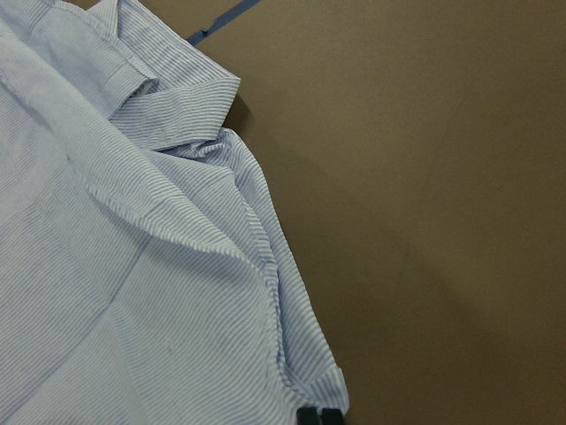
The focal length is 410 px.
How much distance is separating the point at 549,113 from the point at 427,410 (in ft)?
0.599

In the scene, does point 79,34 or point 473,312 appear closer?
point 473,312

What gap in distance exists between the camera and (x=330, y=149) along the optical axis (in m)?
0.269

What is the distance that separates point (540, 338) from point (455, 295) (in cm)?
4.6

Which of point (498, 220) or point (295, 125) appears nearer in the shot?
point (498, 220)

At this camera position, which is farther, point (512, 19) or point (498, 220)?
point (512, 19)

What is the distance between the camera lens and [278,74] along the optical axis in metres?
0.294

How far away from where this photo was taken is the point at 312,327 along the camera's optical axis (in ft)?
0.667

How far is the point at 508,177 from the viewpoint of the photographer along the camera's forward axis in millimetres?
236

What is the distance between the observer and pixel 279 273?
22.5 centimetres

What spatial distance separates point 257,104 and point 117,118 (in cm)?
10.0

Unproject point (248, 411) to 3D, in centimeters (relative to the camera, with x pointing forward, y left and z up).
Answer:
(20.3, 1.7, -9.9)

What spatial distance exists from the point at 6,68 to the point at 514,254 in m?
0.356

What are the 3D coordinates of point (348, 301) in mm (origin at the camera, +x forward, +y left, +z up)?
(243, -38, -54)

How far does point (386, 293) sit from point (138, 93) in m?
0.215

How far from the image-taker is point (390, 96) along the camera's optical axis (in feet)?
0.876

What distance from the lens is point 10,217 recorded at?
286mm

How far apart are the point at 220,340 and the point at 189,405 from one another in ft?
0.133

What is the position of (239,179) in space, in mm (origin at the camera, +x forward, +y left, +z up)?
(264, 29, 21)

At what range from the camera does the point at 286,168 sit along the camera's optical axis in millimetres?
274

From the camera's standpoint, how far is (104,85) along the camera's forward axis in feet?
0.960

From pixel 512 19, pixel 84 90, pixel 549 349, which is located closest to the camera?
pixel 549 349

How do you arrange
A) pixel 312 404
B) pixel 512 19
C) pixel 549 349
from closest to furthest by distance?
pixel 312 404
pixel 549 349
pixel 512 19
